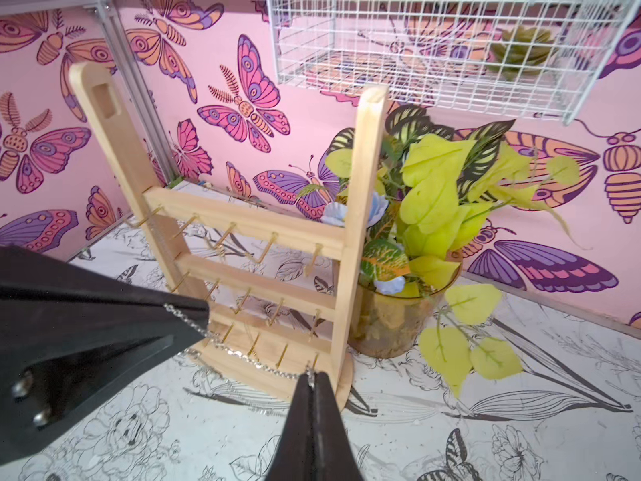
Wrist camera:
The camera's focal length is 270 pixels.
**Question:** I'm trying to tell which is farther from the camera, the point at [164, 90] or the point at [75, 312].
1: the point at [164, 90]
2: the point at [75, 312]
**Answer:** 1

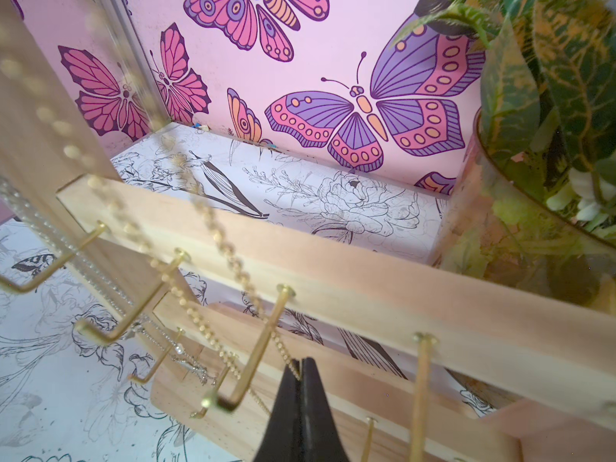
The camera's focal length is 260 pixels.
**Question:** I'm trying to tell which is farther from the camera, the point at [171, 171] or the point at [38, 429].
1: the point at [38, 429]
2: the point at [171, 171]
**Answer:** 2

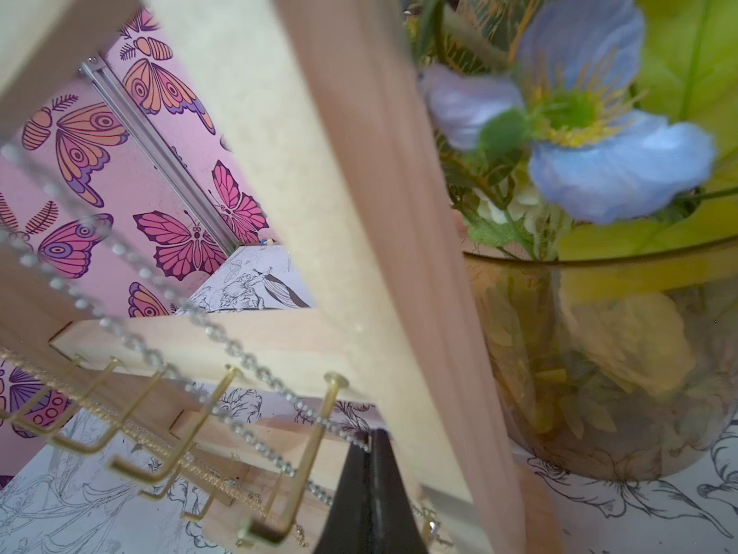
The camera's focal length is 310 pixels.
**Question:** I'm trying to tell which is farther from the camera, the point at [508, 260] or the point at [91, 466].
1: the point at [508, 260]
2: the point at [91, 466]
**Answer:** 2

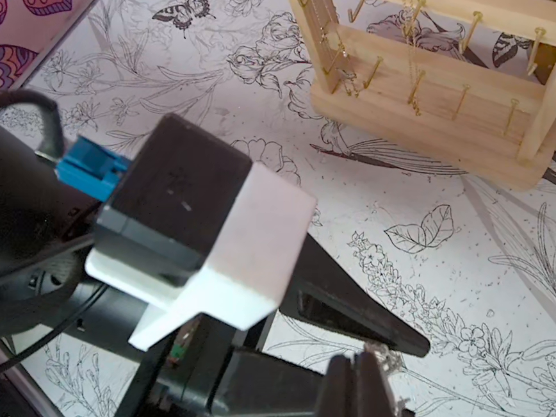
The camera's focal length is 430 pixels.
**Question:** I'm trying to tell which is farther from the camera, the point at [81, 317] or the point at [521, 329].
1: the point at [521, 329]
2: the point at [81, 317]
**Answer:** 1

